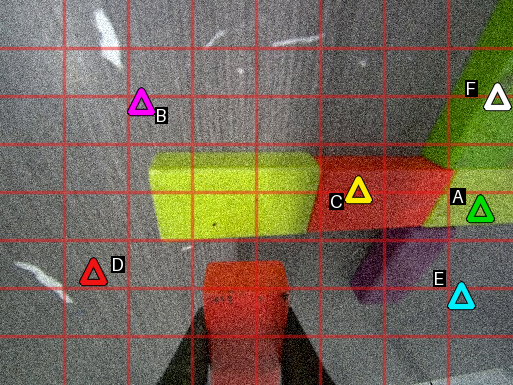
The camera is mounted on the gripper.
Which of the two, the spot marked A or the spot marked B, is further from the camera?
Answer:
The spot marked A
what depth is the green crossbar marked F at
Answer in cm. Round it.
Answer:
7cm
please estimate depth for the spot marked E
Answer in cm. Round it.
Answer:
17cm
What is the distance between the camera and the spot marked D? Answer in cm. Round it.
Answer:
10cm
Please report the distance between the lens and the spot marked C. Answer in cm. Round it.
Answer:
8cm
